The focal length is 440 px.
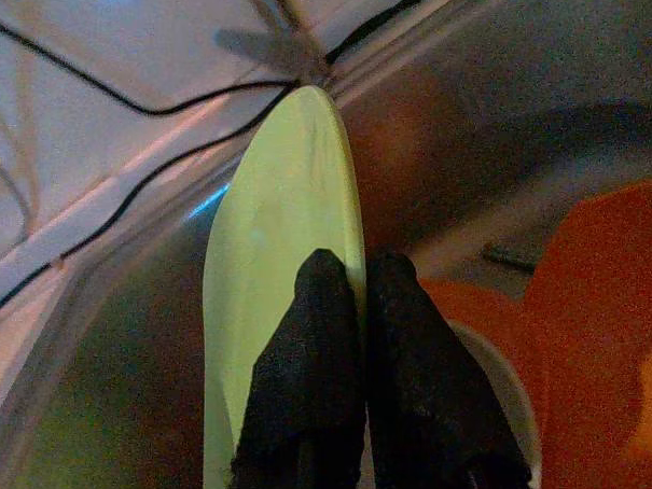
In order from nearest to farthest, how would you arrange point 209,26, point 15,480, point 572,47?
1. point 15,480
2. point 572,47
3. point 209,26

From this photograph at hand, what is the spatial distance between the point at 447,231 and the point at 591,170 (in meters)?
0.13

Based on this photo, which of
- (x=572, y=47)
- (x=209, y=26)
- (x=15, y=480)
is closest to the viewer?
(x=15, y=480)

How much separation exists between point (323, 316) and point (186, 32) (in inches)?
14.73

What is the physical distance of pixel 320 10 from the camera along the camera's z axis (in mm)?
389

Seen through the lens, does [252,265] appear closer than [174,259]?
Yes

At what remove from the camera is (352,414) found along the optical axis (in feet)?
0.19

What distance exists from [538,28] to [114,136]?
36.7cm

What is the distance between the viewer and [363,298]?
0.08m

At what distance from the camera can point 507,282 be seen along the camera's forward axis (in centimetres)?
34.8

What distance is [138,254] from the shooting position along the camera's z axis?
1.097ft

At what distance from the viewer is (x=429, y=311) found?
0.07 m

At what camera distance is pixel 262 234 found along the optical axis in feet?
0.63

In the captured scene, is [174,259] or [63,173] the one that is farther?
[63,173]

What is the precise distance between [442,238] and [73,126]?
350mm

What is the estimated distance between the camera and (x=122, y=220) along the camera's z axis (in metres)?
0.41

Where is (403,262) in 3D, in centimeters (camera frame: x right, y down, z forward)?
(1.5, 0.4, 8.7)

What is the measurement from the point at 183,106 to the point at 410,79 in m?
0.20

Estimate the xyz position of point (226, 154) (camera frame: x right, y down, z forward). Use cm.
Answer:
(-8.7, -7.8, 37.3)

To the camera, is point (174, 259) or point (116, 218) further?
point (116, 218)

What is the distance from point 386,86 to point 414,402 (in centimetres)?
31.3

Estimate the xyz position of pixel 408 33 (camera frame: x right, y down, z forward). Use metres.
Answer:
(0.067, -0.170, 0.345)

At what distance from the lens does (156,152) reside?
40.1cm
